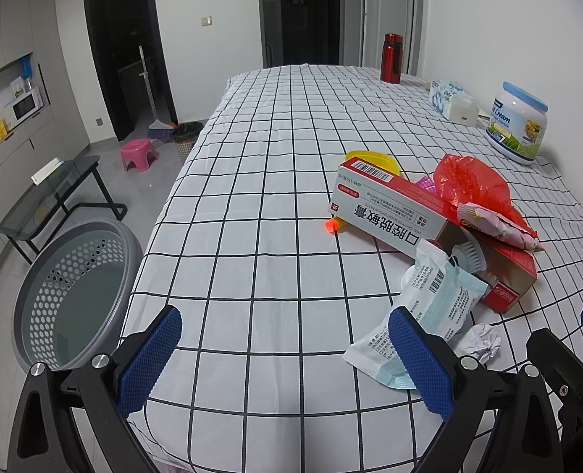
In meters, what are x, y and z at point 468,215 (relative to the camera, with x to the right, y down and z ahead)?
(0.128, -0.015, 0.154)

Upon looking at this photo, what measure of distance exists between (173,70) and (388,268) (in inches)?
98.63

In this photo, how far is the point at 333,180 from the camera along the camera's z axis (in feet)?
1.041

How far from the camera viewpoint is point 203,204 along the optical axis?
291 mm

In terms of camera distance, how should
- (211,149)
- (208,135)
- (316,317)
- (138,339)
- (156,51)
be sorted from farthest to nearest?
(156,51)
(208,135)
(211,149)
(316,317)
(138,339)

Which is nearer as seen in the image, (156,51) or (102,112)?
(156,51)

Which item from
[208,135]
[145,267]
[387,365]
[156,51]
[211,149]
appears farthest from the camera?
[156,51]

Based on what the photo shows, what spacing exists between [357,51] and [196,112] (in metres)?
2.013

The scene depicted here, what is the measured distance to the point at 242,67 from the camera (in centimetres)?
187.8

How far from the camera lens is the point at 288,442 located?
0.424 ft

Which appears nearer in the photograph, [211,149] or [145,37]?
[211,149]

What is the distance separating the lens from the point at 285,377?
0.533 feet

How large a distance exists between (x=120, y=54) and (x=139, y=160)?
1.610 m

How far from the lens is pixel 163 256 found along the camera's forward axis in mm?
238

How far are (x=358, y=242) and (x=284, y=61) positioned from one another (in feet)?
11.928

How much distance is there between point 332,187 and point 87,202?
204.5 centimetres

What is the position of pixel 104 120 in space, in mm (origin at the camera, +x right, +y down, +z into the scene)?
(-2064, -1291, 2090)

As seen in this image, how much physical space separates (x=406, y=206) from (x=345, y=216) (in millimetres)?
62

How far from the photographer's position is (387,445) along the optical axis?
0.401 feet

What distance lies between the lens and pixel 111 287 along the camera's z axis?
1.281 ft

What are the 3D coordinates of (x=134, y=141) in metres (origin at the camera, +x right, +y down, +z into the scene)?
(-1.325, -0.805, 1.779)

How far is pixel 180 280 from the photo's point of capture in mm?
219

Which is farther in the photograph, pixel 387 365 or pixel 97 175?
pixel 97 175
